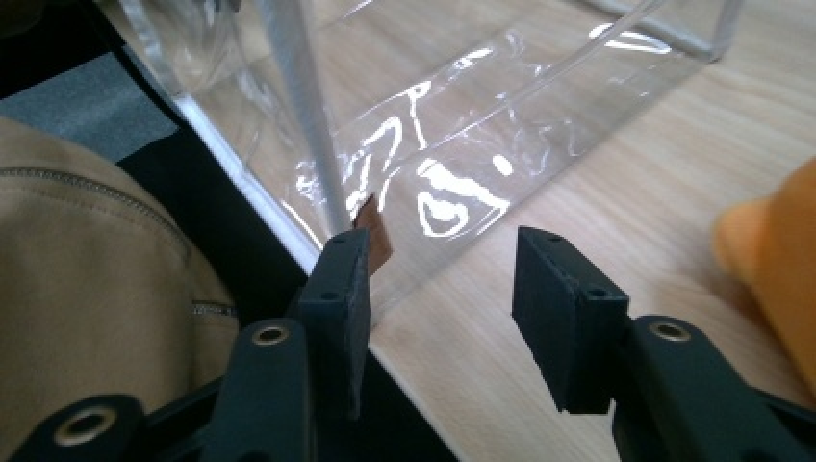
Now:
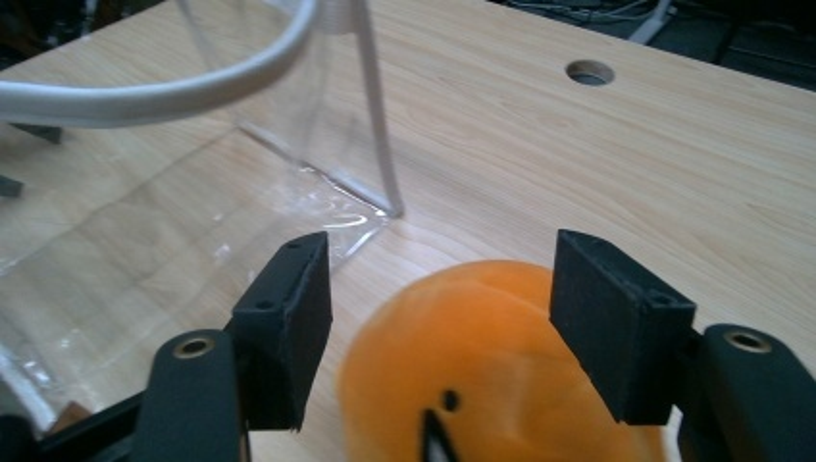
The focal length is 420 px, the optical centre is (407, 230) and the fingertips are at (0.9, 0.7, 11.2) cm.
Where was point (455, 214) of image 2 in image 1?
[807, 65]
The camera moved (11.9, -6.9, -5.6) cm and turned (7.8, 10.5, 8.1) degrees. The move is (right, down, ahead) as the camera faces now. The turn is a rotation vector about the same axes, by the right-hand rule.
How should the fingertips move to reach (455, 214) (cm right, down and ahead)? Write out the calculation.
In image 1: (807, 65)
Lens distortion: small
Corrected for the turn = (807, 65) rotated by (-7.8, -10.5, -8.1) degrees = (650, 105)
Parallax in x = 650 - 455 = 195 px
Pixels from centre = 650 - 407 = 243 px
Depth = (focal length × move right - pixels from centre × move ahead) / parallax = (420 × 11.9 - 243 × (-5.6)) / 195 = (4998 - (-1360.8)) / 195 = 6358.8 / 195 = 32.6 cm
Right of the camera = (x - centre x) × depth / focal length = (455 - 407) × 32.6 / 420 = 3.7 cm
Down from the camera = (y - centre y) × depth / focal length = (214 - 230) × 32.6 / 420 = -1.2 cm
Offset = (right, down, depth) - fingertips = (3.7, -1.2, 32.6) - (0.9, 0.7, 11.2) = (2.8, -1.9, 21.4) cm
Would the fingertips close on that exact spot? no
